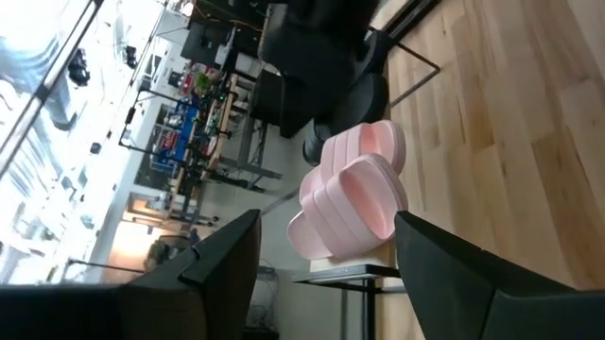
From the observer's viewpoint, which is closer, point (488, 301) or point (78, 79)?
point (488, 301)

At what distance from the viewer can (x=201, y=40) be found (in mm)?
4108

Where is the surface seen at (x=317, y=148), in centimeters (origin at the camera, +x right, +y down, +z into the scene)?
(2.2, -4.2, 53.5)

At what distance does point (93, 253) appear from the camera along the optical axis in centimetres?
368.7

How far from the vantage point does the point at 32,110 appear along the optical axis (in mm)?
2635

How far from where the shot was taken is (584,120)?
1.169 feet

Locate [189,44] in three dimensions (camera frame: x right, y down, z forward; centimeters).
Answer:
(-150.8, -167.7, 399.4)

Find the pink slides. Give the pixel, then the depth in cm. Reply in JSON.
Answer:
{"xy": [354, 189], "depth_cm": 37.7}

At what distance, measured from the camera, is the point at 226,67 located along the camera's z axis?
4.128m

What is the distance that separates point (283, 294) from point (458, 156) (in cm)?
274.1

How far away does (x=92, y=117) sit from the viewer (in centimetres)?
395.5

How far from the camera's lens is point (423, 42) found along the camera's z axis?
666 mm

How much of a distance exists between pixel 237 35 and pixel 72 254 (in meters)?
3.517

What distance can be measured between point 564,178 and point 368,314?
15.13 inches

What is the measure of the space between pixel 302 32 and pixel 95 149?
15.113ft

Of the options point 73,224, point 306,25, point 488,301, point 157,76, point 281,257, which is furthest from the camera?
point 157,76

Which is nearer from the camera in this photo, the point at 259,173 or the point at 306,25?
the point at 306,25

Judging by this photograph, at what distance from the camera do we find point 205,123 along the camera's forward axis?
3996mm
